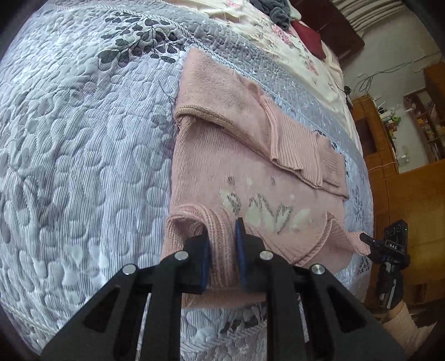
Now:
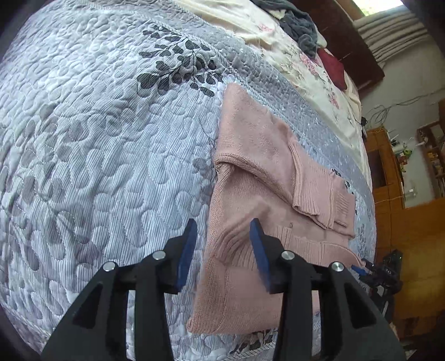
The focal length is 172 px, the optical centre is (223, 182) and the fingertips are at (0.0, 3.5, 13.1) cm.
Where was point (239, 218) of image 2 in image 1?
[206, 171]
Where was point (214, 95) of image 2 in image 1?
[176, 61]
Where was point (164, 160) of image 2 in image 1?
[122, 119]
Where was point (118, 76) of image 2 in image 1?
[81, 57]
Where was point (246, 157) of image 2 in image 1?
[206, 107]
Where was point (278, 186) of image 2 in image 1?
[249, 137]
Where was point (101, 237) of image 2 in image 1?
[61, 197]
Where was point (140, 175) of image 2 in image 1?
[98, 134]
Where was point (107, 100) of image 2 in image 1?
[70, 77]
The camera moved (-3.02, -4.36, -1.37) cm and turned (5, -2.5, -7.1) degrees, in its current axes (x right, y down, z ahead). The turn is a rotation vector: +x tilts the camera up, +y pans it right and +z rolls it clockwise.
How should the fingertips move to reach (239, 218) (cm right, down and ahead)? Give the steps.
In image 1: (206, 171)
Lens distortion: small
Without the rotation = (206, 171) rotated by (-5, 2.5, 7.1) degrees = (214, 184)
Parallax in y = 184 - 218 = -34 px
Pixels from centre = 184 - 182 = 2 px
Depth = (focal length · move down - pixels from centre · move ahead) / parallax = (172 · (-4.36) - 2 · (-1.37)) / (-34) = (-749.92 - (-2.74)) / (-34) = -747.18 / (-34) = 22.0 cm
Right of the camera = (x - centre x) · depth / focal length = (239 - 223) · 22.0 / 172 = 2.0 cm
Down from the camera = (y - centre y) · depth / focal length = (218 - 182) · 22.0 / 172 = 4.6 cm
Offset = (right, down, depth) - fingertips = (2.0, 4.6, 22.0) - (0.0, 3.5, 13.1) = (2.0, 1.1, 8.9) cm
Is that point where the fingertips would close? no
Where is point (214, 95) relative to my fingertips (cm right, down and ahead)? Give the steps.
In image 1: (176, 61)
Lens distortion: too large to triangulate
Estimated depth ≈ 26.0 cm
Right of the camera ≈ -1.4 cm
Down from the camera ≈ -14.6 cm
Offset = (right, down, depth) - fingertips = (-1.4, -14.6, 26.0) - (0.0, 3.5, 13.1) = (-1.4, -18.1, 12.9) cm
Is that point where the fingertips would close? no
